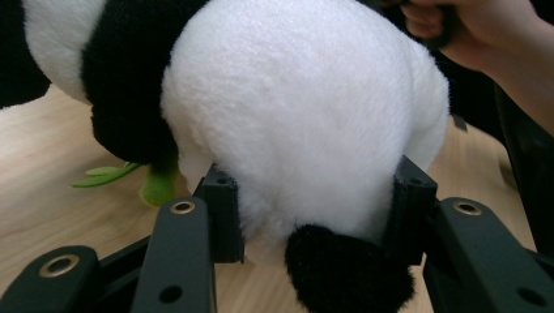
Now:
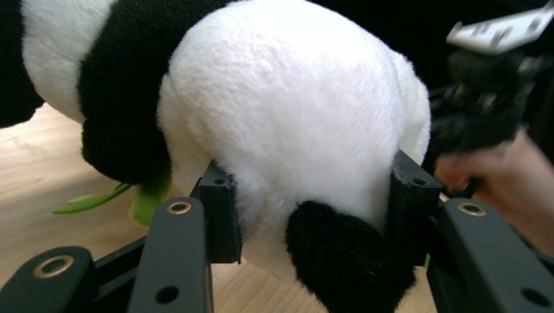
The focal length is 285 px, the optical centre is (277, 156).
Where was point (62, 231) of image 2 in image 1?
[9, 214]
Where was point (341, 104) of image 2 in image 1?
moved
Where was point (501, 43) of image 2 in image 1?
out of view
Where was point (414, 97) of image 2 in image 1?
moved
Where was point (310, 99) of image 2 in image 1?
moved
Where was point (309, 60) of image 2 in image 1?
moved
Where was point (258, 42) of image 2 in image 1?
moved
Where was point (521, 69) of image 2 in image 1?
out of view
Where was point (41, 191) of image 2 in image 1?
out of view
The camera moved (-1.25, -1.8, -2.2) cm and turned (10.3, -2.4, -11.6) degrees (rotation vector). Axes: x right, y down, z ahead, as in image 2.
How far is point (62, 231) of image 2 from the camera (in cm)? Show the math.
Match in image 1: (9, 214)
Lens distortion: small
With the camera's turn undone = (9, 214) rotated by (-10.3, 2.4, 11.6) degrees = (11, 211)
Disparity in x = 11 − 62 = -51 px
Pixels from centre = 11 − 277 = -266 px
Depth = (focal length × move right − pixels from centre × move ahead) / disparity = (285 × (-1.25) − (-266) × (-2.2)) / (-51) = (-356.25 − 585.2) / (-51) = -941.45 / (-51) = 18.5 cm
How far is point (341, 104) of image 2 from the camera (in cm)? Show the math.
Match in image 1: it moved, so can't triangulate
Depth ≈ 7.9 cm
